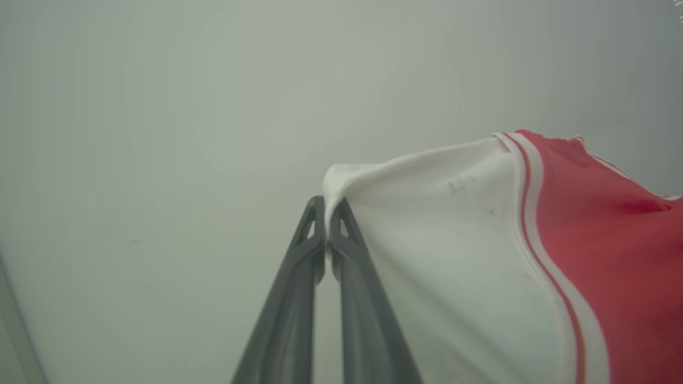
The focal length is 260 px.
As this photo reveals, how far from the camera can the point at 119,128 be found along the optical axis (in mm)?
389
